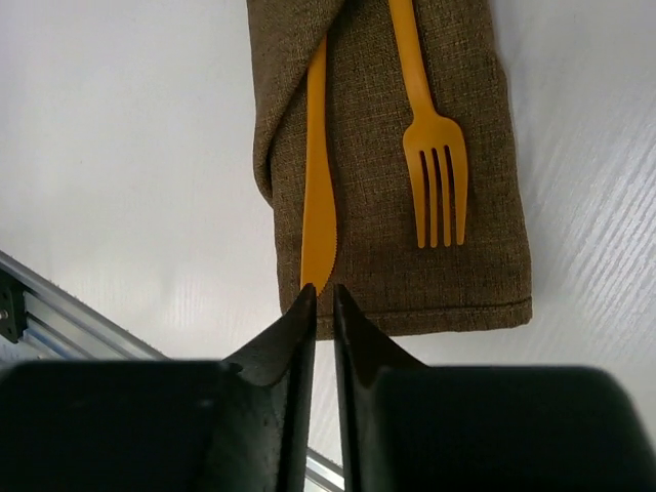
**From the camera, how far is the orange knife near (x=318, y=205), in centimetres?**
Approx. 16.0 centimetres

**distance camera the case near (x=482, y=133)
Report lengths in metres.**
Approx. 0.142 metres

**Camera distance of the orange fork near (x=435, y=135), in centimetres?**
Approx. 14.6 centimetres

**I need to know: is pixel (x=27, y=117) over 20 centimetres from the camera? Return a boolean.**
True

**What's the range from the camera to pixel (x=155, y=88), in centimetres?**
Approx. 22.1 centimetres

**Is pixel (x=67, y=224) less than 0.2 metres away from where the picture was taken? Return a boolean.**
False

